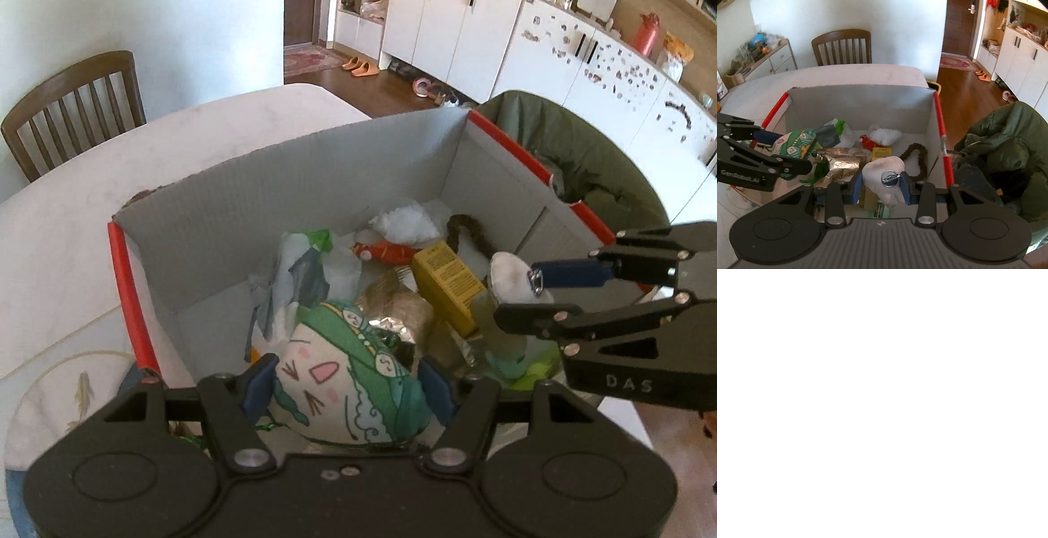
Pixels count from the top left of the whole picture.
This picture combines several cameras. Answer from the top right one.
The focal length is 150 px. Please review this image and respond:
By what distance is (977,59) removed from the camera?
2089mm

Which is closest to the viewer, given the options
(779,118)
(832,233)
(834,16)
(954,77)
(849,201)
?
(832,233)

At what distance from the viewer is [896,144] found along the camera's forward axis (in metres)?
0.290

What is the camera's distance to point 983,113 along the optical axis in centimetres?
140.0

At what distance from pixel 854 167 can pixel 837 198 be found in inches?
6.12

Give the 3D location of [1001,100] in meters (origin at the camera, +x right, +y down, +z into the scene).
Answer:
(1.567, -0.494, 1.533)

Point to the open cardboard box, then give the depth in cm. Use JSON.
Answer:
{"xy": [861, 107], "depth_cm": 27.0}

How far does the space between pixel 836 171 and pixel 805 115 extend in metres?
0.157

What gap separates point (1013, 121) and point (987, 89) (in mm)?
1775

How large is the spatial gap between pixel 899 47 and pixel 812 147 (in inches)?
44.80

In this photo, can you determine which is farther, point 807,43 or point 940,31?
point 807,43

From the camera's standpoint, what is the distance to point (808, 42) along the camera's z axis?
1.005 meters

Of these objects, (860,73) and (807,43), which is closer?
(860,73)

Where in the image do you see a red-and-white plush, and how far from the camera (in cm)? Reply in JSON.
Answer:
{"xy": [880, 138], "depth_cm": 26.3}

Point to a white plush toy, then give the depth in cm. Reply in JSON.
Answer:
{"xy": [884, 176], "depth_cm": 13.8}

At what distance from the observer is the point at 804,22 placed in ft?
2.813

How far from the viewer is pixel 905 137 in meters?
0.299

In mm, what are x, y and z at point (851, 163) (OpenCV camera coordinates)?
(-45, 38, 230)

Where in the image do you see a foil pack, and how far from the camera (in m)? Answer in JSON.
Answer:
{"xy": [844, 163], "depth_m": 0.224}

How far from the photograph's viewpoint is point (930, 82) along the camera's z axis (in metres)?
1.207

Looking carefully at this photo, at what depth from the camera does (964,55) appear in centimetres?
228.3
